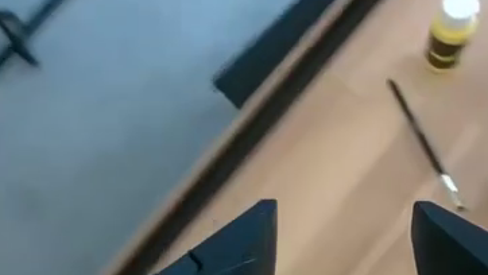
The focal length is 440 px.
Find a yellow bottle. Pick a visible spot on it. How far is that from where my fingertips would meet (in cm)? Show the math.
Where the fingertips would meet: at (343, 219), depth: about 11.0 cm
Yellow bottle: at (456, 22), depth: about 33.7 cm
Ahead = object depth - fingertip depth = 33.7 - 11.0 = 22.7 cm
Right of the fingertips: about 10.9 cm
Down from the fingertips: about -11.3 cm
Straight-line distance = sqrt(ahead^2 + right^2 + down^2) = sqrt(22.7^2 + 10.9^2 + (-11.3)^2) = 27.6 cm
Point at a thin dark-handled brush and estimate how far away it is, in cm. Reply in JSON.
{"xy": [432, 157], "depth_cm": 40.1}
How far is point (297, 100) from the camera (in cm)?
43.6
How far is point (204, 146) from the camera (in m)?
1.351
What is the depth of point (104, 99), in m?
1.438
